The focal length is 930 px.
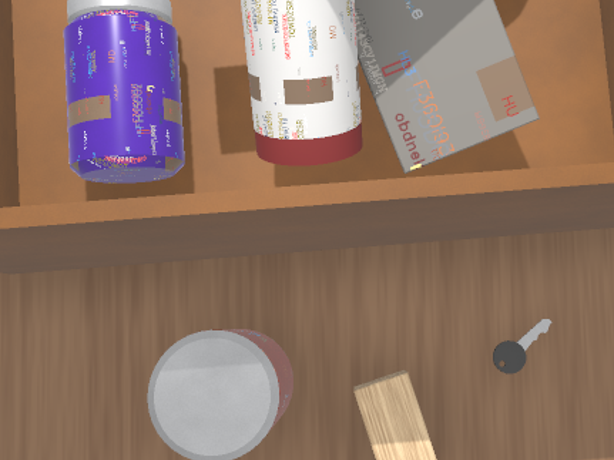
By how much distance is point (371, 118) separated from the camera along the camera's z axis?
601 mm

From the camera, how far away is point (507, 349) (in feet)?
1.906

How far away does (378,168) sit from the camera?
1.961 ft

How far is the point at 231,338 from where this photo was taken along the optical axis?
1.553ft

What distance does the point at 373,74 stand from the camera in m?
0.522

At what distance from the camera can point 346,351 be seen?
1.935 feet

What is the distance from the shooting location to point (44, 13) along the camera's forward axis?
2.030 ft

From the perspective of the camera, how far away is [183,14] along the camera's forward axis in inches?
24.18

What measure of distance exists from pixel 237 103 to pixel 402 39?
0.134 m

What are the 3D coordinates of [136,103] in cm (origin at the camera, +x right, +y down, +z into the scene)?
(-9.7, -7.3, 54.4)

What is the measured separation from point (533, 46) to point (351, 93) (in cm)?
16.7

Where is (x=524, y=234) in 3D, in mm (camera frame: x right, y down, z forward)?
(140, 3, 589)

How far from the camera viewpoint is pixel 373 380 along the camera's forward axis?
57.7 centimetres

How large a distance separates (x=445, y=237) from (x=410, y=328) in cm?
6.5

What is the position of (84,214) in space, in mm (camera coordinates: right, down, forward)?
(-89, -6, 382)
